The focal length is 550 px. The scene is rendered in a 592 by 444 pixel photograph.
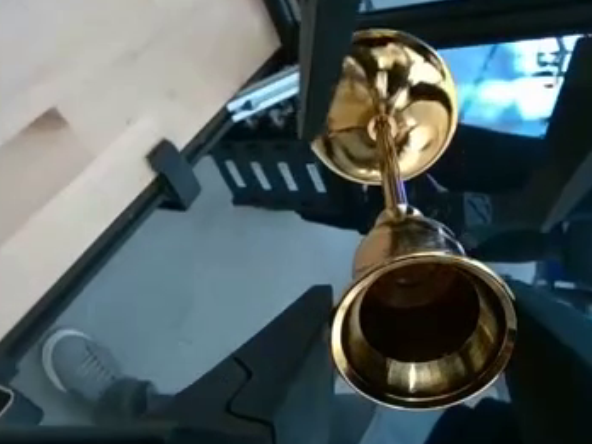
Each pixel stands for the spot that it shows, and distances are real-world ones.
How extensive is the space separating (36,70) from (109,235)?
125mm

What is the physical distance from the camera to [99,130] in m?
0.415

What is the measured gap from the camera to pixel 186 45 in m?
0.476

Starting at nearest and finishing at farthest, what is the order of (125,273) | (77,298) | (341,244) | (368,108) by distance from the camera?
(368,108) < (77,298) < (125,273) < (341,244)

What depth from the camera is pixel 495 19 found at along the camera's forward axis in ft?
1.452

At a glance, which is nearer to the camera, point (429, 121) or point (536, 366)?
point (536, 366)

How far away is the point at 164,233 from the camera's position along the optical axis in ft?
5.109

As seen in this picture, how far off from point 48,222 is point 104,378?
1.099 metres

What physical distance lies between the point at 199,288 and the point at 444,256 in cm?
162.1

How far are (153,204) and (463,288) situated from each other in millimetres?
392

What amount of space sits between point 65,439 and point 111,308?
1476 millimetres

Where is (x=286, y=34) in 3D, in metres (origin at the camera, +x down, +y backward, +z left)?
(-0.196, -0.574, 0.008)

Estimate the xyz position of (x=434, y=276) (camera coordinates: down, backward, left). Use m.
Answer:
(0.010, -0.101, -0.026)

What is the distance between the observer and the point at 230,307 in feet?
5.862

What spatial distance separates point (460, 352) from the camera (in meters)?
0.096

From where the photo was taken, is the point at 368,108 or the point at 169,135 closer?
the point at 368,108

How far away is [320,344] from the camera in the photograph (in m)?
0.086

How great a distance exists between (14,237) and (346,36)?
12.09 inches

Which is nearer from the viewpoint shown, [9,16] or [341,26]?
[341,26]

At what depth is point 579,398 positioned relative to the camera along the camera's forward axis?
0.225ft

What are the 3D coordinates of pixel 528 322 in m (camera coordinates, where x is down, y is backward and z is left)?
(0.016, -0.084, -0.037)

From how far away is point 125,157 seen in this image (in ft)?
1.427

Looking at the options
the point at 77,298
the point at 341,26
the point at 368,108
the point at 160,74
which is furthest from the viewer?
the point at 160,74
